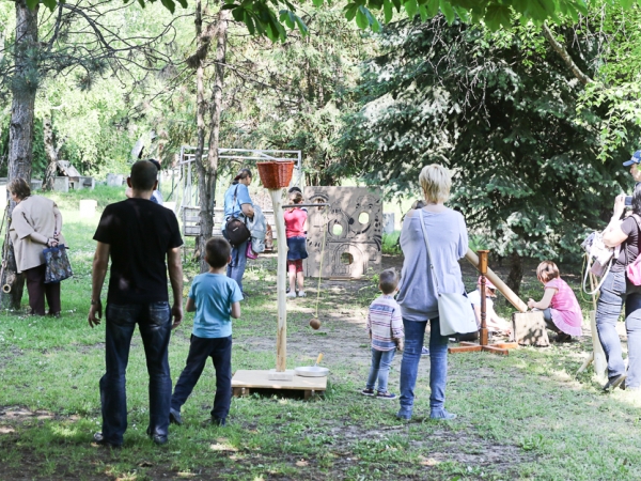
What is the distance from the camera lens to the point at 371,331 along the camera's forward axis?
678 centimetres

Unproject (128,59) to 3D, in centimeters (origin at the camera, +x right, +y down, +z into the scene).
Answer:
(-268, -253, 1121)

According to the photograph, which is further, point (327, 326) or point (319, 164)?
point (319, 164)

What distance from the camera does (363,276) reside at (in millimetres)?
16900

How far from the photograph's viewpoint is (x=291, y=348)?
921 centimetres

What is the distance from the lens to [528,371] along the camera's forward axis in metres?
8.03

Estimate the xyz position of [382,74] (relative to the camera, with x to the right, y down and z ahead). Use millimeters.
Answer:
(1005, -2672, 12853)

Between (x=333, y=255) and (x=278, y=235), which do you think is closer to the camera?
(x=278, y=235)

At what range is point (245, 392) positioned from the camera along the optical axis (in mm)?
6571

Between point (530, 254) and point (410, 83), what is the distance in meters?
3.34

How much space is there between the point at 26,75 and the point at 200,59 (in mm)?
3822

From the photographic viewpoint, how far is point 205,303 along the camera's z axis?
18.1 ft

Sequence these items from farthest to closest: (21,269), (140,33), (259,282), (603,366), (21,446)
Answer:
(140,33) → (259,282) → (21,269) → (603,366) → (21,446)

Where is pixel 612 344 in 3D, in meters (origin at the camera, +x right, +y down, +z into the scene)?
(2.54, 0.90, 6.92)

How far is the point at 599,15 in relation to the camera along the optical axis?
1158 cm

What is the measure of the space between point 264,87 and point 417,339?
872cm

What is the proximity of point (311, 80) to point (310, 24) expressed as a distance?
1.70 metres

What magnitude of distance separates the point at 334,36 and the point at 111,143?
2407cm

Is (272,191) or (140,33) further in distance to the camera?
(140,33)

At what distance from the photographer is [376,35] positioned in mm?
13603

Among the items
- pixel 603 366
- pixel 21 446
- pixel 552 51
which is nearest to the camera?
pixel 21 446

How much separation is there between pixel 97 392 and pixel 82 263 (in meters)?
11.7

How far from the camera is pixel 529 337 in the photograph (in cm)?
957
